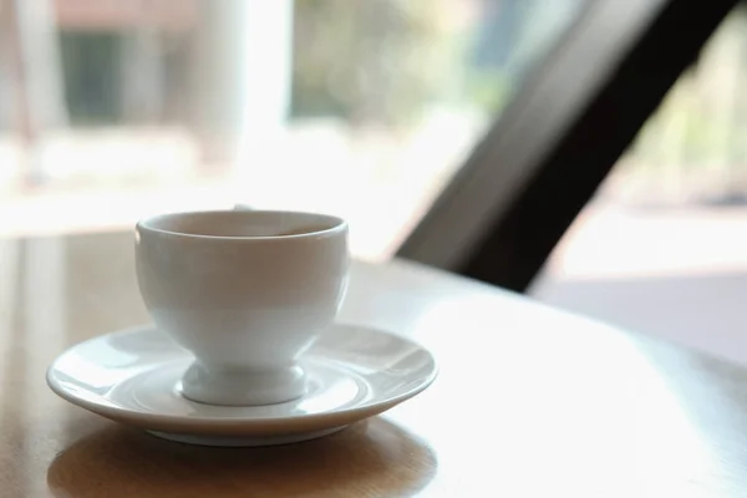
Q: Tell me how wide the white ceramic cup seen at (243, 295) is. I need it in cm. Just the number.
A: 7.9
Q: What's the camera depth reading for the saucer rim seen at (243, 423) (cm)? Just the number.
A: 56.3
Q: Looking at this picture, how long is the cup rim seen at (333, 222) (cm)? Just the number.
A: 8.3
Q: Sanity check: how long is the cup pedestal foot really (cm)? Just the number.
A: 4.8
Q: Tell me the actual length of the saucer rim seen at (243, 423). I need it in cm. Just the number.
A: 13.7
